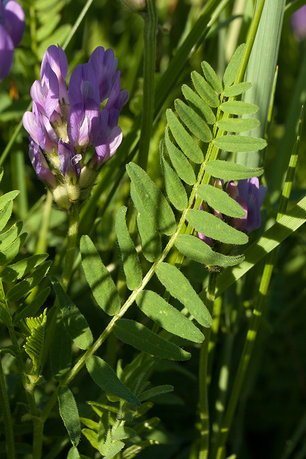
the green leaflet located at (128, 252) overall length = 1.3cm
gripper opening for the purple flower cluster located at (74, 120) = 1.6cm
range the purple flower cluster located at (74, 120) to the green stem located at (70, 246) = 2.2cm
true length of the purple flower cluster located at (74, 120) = 2.6cm
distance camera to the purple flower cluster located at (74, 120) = 10.6cm
